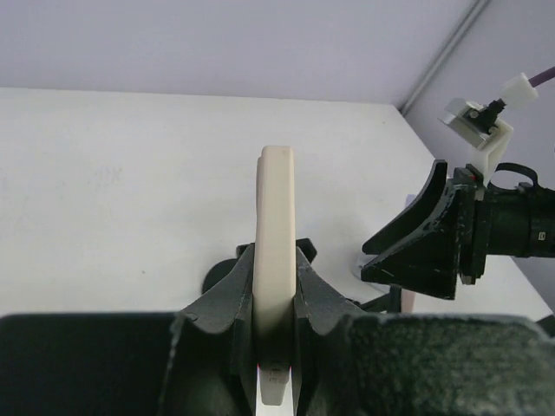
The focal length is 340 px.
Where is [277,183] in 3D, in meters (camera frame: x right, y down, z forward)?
(0.000, -0.010, 0.112)

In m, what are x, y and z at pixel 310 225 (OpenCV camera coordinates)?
(0.061, 0.024, 0.663)

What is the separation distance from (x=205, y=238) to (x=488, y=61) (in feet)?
2.708

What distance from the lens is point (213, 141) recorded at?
0.717 metres

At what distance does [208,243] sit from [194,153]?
210mm

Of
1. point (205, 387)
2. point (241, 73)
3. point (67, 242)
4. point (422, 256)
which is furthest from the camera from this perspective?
point (241, 73)

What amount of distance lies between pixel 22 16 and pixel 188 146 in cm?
33.4

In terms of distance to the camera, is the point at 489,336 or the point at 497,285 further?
the point at 497,285

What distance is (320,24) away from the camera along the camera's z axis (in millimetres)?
759

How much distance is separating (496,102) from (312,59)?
65.6 centimetres

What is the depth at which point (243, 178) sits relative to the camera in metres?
0.681

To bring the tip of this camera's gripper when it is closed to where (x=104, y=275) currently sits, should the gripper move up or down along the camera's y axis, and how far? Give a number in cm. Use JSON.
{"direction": "down", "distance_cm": 7.2}

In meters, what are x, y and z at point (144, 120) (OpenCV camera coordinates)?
(-0.276, -0.189, 0.691)

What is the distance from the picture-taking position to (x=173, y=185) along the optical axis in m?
0.617

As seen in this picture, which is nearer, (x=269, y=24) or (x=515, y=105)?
(x=515, y=105)

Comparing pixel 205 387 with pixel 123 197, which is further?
pixel 123 197

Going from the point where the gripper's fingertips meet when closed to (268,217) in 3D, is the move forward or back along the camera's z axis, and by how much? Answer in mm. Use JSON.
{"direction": "back", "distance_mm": 44}

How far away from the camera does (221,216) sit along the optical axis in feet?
2.003

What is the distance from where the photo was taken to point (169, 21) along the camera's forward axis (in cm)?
64.4

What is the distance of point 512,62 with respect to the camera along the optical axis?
79.8 centimetres

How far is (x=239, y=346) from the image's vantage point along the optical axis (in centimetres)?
6.9

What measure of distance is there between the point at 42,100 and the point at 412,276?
716 millimetres

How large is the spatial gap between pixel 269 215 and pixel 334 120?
0.850 m

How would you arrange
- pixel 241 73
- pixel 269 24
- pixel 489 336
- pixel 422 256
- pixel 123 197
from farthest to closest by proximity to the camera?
pixel 241 73, pixel 269 24, pixel 123 197, pixel 422 256, pixel 489 336

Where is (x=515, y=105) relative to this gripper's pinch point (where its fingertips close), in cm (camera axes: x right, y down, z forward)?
(17.5, -9.7, 9.8)

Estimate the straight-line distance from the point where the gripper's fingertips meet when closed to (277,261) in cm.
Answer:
5.2

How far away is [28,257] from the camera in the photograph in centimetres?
46.8
